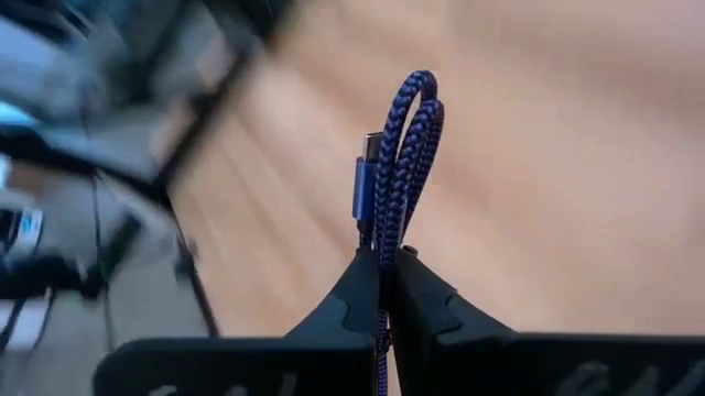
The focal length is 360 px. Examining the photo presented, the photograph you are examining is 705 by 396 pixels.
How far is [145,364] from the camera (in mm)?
35

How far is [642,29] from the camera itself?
0.884 ft

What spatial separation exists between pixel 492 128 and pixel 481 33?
108mm

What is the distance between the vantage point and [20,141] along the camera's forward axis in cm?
49.0

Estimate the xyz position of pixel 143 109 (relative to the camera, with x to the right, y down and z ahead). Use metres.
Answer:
(-0.339, -0.149, 0.582)

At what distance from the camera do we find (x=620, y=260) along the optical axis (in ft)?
0.773

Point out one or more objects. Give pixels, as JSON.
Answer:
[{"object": "metal plug", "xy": [365, 187]}]

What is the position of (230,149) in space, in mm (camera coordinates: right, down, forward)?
(-188, -81, 565)

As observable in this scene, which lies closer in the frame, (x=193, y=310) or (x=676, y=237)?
(x=676, y=237)

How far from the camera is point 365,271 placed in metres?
0.085

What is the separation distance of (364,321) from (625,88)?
1.004 ft

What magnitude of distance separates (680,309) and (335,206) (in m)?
0.292

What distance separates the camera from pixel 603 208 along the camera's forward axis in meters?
0.250

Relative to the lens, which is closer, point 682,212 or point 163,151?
point 682,212

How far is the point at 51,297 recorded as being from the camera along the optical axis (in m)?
0.631

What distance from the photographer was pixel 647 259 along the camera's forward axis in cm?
22.8

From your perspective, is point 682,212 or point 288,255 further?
point 288,255

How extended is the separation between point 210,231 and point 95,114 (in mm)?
257
